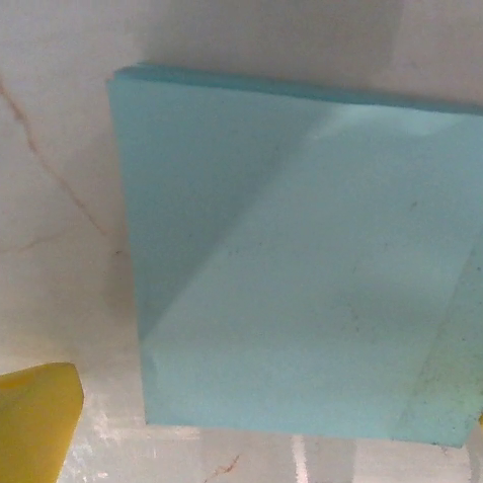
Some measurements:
To be aimed dead at the teal notepad, I should move in my camera view up.
The arm's lateral step to align the jaws with the teal notepad is 10 millimetres to the right.
In this image, the depth of the teal notepad is roughly 71 millimetres.
